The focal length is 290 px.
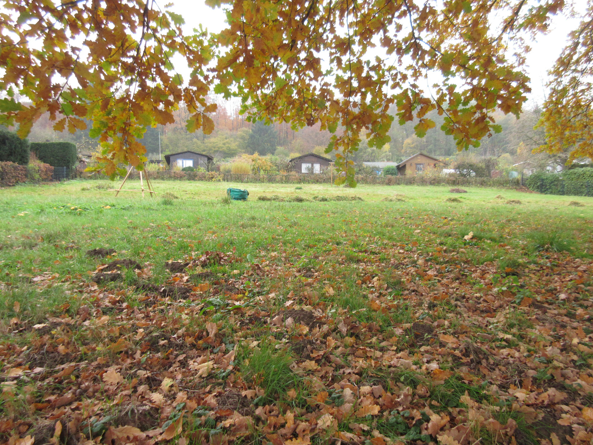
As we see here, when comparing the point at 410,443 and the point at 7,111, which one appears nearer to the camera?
the point at 410,443

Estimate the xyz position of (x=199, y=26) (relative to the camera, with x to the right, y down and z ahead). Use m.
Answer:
(-1.50, -3.05, 4.48)

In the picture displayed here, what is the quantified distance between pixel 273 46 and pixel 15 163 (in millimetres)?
19531

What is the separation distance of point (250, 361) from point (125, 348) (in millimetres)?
983

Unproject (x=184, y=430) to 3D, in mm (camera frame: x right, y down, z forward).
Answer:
(-594, 1105, 1530)

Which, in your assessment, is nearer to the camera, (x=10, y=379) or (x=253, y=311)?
(x=10, y=379)

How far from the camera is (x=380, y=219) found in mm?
8094

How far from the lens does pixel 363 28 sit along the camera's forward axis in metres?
4.31

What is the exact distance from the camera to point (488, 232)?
5984 mm

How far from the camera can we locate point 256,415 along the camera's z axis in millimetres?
1646

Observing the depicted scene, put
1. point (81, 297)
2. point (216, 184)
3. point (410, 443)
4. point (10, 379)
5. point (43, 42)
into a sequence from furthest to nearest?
point (216, 184)
point (81, 297)
point (43, 42)
point (10, 379)
point (410, 443)

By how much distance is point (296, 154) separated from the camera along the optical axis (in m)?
50.9

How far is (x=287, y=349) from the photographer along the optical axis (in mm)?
2166

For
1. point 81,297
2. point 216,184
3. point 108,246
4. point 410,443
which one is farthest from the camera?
point 216,184

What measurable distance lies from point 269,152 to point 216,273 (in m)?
51.2

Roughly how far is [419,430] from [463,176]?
35026mm

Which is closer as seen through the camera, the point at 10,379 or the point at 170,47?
the point at 10,379

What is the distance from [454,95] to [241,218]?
5.57m

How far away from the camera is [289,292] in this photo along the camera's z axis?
3.19 meters

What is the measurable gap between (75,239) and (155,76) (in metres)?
3.58

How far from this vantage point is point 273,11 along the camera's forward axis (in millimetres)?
2750

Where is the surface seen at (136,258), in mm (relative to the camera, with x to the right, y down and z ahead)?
(-2257, 509, 4078)

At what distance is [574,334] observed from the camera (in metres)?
2.41
